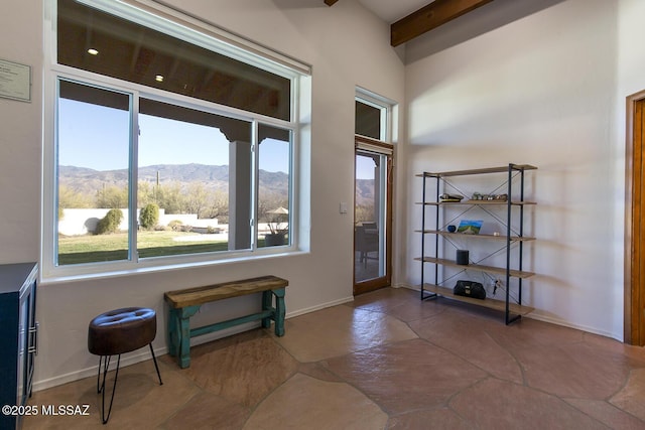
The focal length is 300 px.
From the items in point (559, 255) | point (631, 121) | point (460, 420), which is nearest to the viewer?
point (460, 420)

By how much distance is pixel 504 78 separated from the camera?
369cm

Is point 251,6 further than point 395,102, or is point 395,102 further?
point 395,102

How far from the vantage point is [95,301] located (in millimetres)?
2205

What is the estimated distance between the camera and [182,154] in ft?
9.41

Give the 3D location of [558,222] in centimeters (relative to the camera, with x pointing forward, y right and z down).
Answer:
(327, 260, 8)

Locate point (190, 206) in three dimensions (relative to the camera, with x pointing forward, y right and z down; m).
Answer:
(2.93, -1.30, -0.08)

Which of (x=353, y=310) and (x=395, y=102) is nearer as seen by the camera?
(x=353, y=310)

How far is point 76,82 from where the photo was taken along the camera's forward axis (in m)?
2.27

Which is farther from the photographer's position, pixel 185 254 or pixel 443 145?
pixel 443 145

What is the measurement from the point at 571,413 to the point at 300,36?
4.06 metres

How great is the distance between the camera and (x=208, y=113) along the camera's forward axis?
118 inches

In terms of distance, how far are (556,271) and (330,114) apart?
317 cm

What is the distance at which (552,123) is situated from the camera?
3.31 m

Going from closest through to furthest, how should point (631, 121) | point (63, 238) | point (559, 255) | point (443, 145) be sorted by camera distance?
point (63, 238), point (631, 121), point (559, 255), point (443, 145)

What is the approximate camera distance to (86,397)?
1.95m

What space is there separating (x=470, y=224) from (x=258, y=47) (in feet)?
10.6

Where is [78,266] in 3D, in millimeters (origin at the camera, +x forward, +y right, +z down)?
(2275, -1870, 393)

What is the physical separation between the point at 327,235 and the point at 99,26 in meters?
2.92

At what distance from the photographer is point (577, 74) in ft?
10.4

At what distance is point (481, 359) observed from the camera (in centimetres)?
248

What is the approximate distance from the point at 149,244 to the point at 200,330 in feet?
2.92

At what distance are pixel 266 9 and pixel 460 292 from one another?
3912 mm
